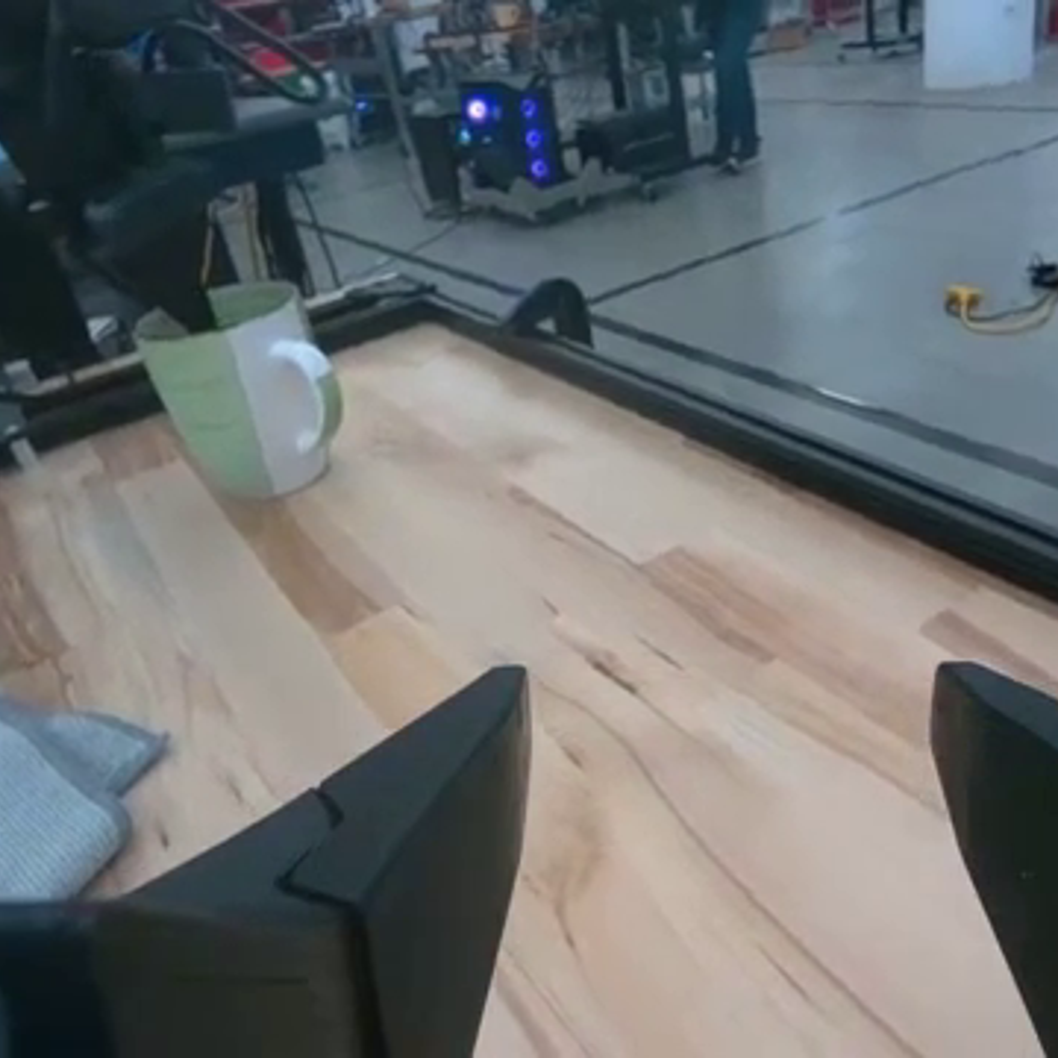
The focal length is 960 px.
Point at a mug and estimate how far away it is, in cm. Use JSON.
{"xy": [242, 377], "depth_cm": 49.3}
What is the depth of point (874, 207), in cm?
417.6
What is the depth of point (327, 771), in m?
0.345
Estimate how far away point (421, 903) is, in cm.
7.0
